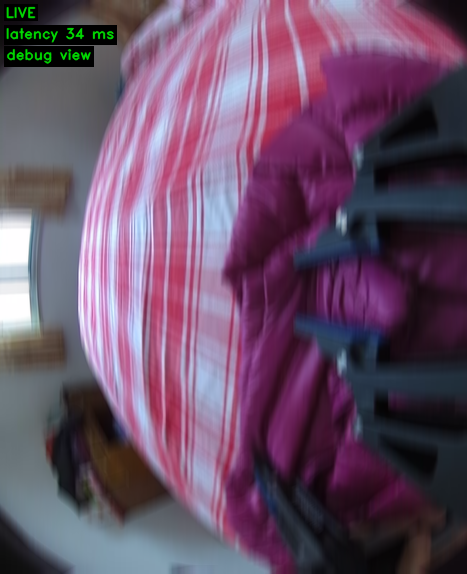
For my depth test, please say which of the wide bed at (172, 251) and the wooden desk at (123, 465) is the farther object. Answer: wooden desk
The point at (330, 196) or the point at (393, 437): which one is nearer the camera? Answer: point at (393, 437)
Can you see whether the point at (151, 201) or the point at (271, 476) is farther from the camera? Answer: point at (151, 201)
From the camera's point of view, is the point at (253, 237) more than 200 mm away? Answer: No.
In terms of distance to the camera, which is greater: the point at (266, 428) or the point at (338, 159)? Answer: point at (266, 428)
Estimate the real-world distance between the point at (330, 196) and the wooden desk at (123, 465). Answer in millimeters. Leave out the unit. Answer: 1634
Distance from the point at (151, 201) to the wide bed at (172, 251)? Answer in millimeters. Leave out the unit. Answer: 96
